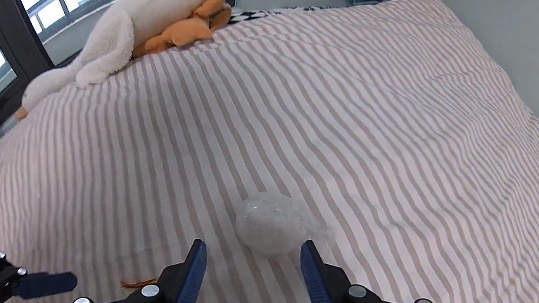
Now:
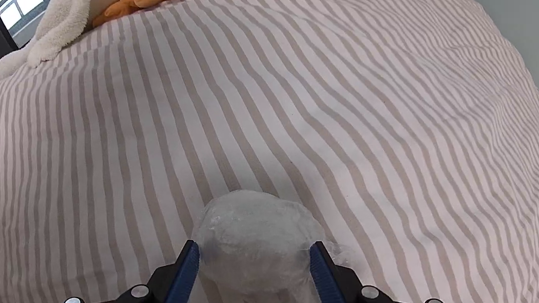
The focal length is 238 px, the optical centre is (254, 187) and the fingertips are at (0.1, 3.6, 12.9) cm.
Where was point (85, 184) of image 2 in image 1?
[150, 187]
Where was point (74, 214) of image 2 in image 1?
[141, 208]
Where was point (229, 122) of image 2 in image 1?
[258, 148]
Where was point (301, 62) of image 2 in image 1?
[306, 102]
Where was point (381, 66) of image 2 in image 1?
[367, 102]
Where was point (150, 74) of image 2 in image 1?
[197, 108]
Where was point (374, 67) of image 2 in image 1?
[361, 103]
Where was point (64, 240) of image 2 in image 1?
[132, 227]
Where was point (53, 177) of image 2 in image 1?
[118, 181]
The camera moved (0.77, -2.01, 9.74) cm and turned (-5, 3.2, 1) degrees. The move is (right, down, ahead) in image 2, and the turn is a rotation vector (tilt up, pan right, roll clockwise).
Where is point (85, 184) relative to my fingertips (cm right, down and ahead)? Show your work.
Same point in image 1: (150, 187)
Lens distortion: too large to triangulate
Estimated depth: about 17.8 cm
Right of the camera: about -15.5 cm
Down from the camera: about -0.3 cm
From the fingertips = (right, down, depth) - fingertips = (-15.5, -0.3, 17.8) - (0.1, 3.6, 12.9) = (-15.6, -3.9, 4.9) cm
Between the fingers? no
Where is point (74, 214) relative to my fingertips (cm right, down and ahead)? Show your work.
Same point in image 1: (141, 208)
Lens distortion: too large to triangulate
Estimated depth: about 16.7 cm
Right of the camera: about -16.1 cm
Down from the camera: about 2.4 cm
From the fingertips = (right, down, depth) - fingertips = (-16.1, 2.4, 16.7) - (0.1, 3.6, 12.9) = (-16.2, -1.2, 3.8) cm
Between the fingers? no
